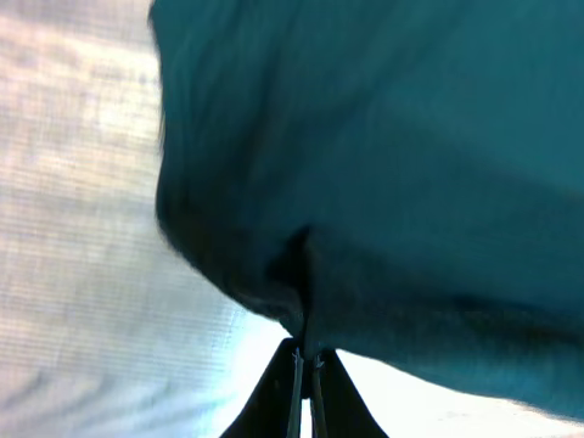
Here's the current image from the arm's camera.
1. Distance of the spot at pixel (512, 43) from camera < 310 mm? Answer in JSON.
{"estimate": true}
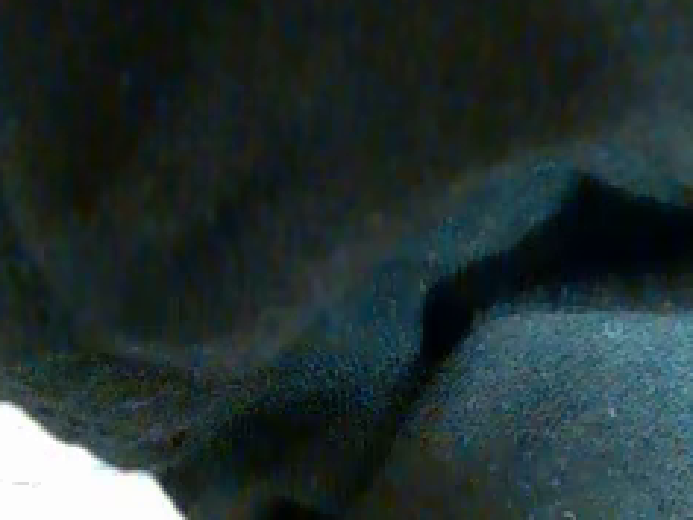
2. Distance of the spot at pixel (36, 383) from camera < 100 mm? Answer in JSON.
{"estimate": true}
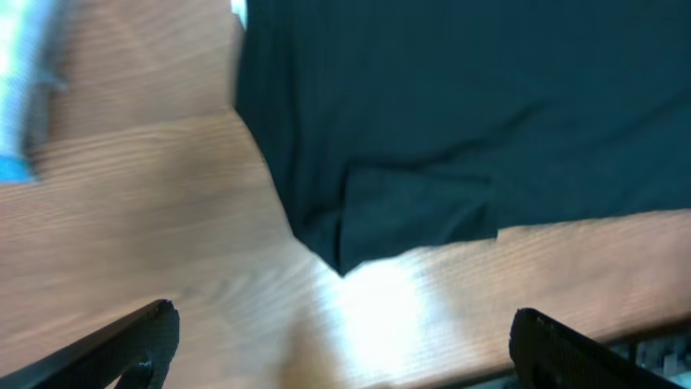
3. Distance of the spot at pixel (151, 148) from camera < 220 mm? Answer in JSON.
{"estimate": false}
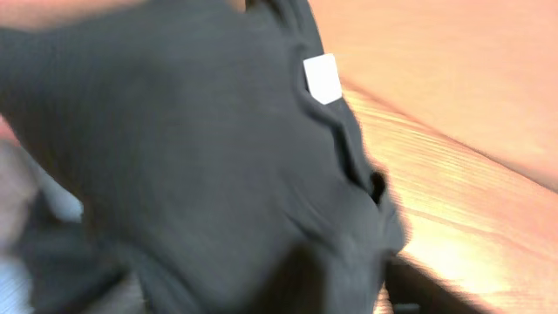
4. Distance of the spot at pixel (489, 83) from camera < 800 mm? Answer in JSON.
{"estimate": true}
